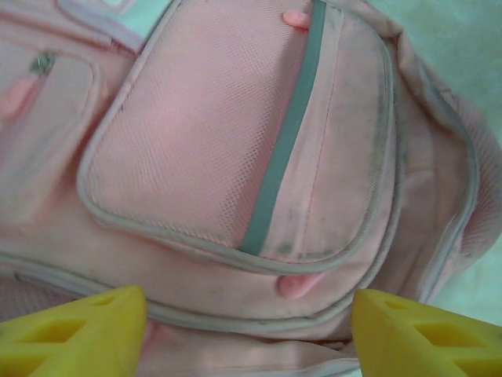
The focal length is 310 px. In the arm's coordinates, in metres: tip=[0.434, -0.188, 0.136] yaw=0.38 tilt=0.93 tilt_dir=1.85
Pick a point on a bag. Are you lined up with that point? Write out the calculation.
Bag: at (256, 168)
Going straight down, the gripper lands at: (230, 318)
Error right in the picture: about 0.011 m
Error up in the picture: about 0.076 m
Picture right, in the arm's axes = (cos(yaw), sin(yaw)) = (cos(0.38), sin(0.38)) = (0.929, 0.371)
Picture up, in the arm's axes = (-sin(yaw), cos(yaw)) = (-0.371, 0.929)
Move = error right * picture right + error up * picture up = 0.011 * (0.929, 0.371) + 0.076 * (-0.371, 0.929) = (-0.018, 0.075) m
New position = tip + move = (0.434, -0.188) + (-0.018, 0.075) = (0.416, -0.113) m
Length of the move = sqrt((-0.018)^2 + 0.075^2) = 0.077 m
Lined up (within 0.02 m)? 0.077 >= 0.02, so no
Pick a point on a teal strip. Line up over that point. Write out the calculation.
Teal strip: at (256, 232)
Going straight down, the gripper lands at: (230, 318)
Error right in the picture: about 0.010 m
Error up in the picture: about 0.039 m
Picture right, in the arm's axes = (cos(yaw), sin(yaw)) = (cos(0.38), sin(0.38)) = (0.929, 0.371)
Picture up, in the arm's axes = (-sin(yaw), cos(yaw)) = (-0.371, 0.929)
Move = error right * picture right + error up * picture up = 0.010 * (0.929, 0.371) + 0.039 * (-0.371, 0.929) = (-0.005, 0.040) m
New position = tip + move = (0.434, -0.188) + (-0.005, 0.040) = (0.429, -0.148) m
Length of the move = sqrt((-0.005)^2 + 0.040^2) = 0.040 m
Already lined up (within 0.02 m)? 0.040 >= 0.02, so no
